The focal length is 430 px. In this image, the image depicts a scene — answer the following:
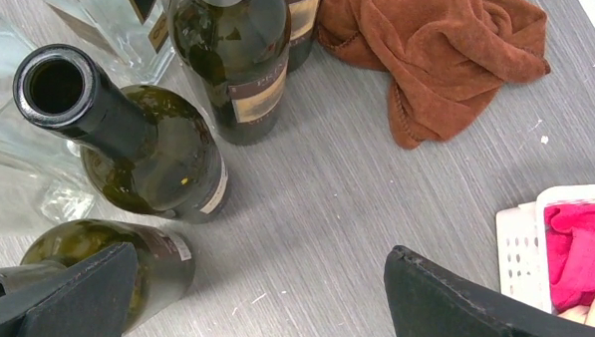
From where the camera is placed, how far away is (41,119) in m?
0.136

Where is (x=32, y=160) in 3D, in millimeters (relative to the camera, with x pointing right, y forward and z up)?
(-194, 301, 7)

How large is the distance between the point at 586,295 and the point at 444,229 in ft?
0.414

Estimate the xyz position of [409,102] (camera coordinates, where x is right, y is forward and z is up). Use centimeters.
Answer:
(10.5, 42.3, 6.2)

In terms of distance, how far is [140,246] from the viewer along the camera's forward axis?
9.35 inches

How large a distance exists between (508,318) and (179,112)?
0.189 m

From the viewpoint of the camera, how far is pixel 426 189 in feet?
1.444

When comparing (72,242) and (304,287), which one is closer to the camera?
(72,242)

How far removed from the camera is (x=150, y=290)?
241 millimetres

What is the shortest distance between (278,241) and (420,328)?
312 millimetres

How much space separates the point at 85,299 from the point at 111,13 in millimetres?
261

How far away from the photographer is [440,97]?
1.368ft

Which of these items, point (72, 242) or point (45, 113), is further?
point (72, 242)

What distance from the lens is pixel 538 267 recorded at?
0.361 meters

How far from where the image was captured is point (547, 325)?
0.079m

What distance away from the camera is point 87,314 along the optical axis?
0.105 metres

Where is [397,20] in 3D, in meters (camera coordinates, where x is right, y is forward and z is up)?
(0.090, 0.414, 0.135)

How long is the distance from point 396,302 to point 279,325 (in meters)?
0.296

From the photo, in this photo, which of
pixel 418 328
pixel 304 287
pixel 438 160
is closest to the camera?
pixel 418 328

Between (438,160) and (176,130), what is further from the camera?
(438,160)

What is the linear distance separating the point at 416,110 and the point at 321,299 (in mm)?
200

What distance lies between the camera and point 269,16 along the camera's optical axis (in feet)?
0.806

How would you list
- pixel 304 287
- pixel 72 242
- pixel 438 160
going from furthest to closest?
1. pixel 438 160
2. pixel 304 287
3. pixel 72 242
